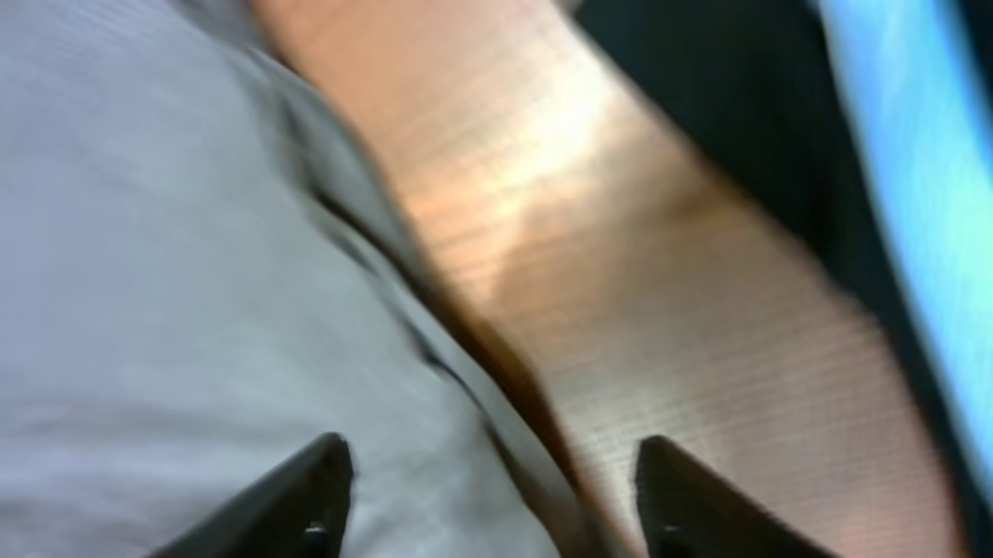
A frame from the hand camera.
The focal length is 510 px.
The grey cloth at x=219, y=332 is on the left or the right of the end effector?

Left

how far forward must the claw go to be level with the grey cloth
[centimeters] Round it.

9 cm

